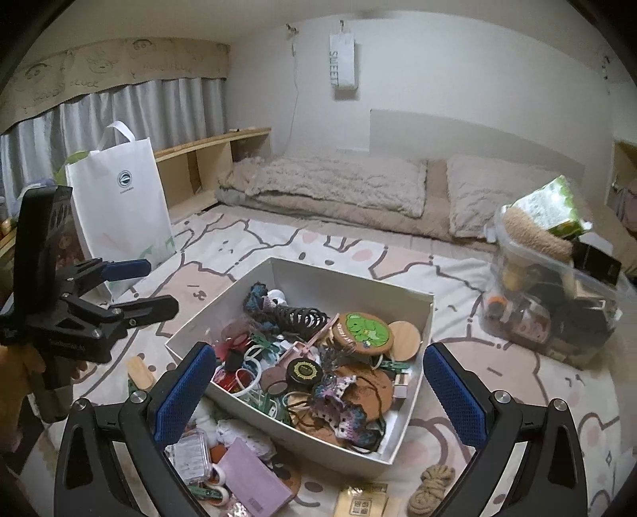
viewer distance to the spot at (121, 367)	34 centimeters
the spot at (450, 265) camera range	58 centimeters
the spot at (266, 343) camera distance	36 centimeters
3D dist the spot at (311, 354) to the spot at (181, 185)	115 centimeters
